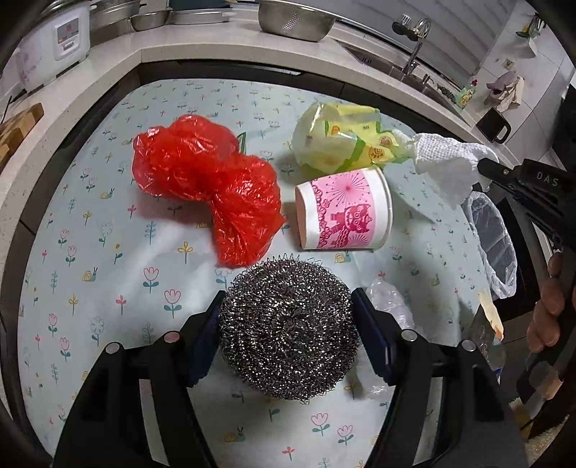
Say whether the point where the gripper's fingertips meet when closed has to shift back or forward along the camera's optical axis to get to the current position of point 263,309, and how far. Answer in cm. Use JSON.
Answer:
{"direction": "back", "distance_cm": 3.8}

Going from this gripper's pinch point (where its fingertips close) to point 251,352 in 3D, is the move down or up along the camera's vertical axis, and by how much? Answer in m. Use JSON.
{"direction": "down", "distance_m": 0.017}

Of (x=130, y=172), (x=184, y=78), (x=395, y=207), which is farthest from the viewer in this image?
(x=184, y=78)

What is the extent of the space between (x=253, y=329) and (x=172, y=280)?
114 mm

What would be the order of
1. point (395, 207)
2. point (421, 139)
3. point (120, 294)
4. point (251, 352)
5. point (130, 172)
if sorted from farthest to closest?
point (395, 207) → point (130, 172) → point (421, 139) → point (120, 294) → point (251, 352)

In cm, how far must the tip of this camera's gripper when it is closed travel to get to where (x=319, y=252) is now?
8.9

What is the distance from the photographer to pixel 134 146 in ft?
0.443

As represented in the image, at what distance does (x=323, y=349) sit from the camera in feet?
0.296

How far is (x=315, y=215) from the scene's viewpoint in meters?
0.192

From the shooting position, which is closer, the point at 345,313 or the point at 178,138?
the point at 345,313

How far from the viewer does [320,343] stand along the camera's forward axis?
0.091 meters

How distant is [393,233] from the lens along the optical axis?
251 millimetres

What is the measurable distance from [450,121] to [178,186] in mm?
751

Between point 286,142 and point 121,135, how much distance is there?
0.252 m

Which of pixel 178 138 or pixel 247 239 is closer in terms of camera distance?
pixel 178 138

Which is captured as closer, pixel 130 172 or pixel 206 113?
pixel 130 172

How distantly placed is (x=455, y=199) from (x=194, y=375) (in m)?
0.270

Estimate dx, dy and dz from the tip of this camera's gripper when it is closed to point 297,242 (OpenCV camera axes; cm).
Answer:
(0.8, -2.7, 8.3)

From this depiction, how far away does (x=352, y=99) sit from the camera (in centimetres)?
47.5

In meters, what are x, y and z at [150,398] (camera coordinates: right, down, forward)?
(-0.109, 0.130, 0.112)

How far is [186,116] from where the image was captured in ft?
0.439

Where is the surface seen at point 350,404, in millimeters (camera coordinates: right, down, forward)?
(54, 149, 146)

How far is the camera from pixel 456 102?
2.607ft

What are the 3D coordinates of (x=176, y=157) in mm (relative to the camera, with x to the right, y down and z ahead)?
(-75, -51, 129)

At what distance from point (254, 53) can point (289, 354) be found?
0.515m

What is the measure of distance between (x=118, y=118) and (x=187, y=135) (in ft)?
0.939

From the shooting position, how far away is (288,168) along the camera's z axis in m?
0.260
